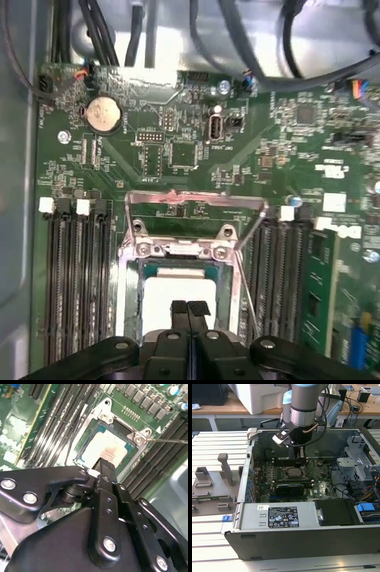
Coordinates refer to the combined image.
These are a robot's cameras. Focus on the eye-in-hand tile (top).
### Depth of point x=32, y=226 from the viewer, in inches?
Somewhere near 7.2in.

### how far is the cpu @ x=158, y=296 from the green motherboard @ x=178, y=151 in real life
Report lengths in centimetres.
Roughly 8.9cm.

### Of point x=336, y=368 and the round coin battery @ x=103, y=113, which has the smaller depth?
The closer one is point x=336, y=368.

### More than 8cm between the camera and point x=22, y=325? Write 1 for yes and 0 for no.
1

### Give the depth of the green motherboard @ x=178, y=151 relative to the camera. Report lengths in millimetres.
The green motherboard @ x=178, y=151 sits about 194mm away.

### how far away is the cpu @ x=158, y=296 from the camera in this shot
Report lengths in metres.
Somewhere near 0.187m.

